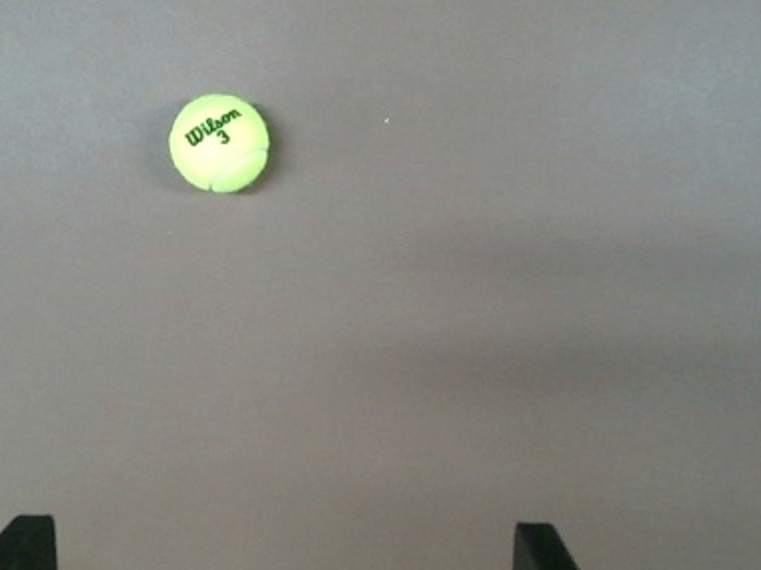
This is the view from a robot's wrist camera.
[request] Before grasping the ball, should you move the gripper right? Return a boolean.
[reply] false
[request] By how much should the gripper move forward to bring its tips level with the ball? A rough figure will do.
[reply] 37 cm
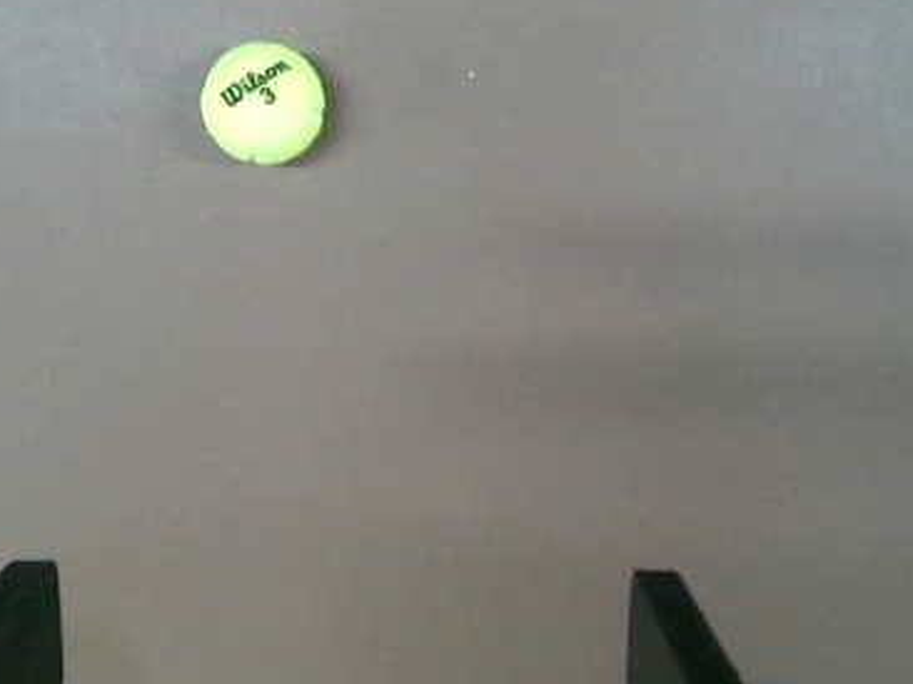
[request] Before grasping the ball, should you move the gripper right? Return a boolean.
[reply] false
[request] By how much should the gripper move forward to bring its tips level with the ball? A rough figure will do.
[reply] 37 cm
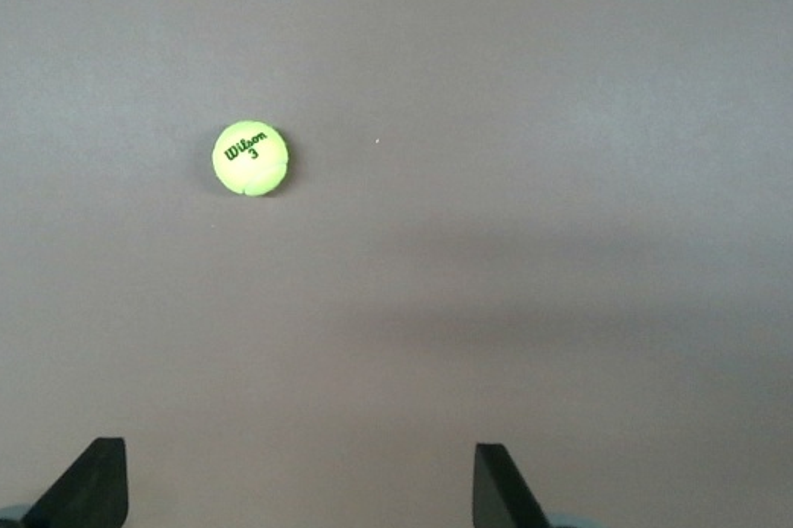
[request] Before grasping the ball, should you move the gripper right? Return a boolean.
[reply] false
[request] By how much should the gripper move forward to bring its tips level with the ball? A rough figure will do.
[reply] 37 cm
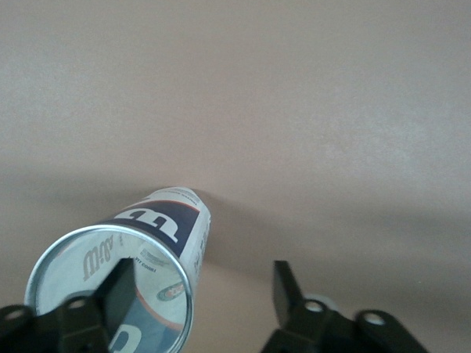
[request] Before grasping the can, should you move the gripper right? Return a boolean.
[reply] false
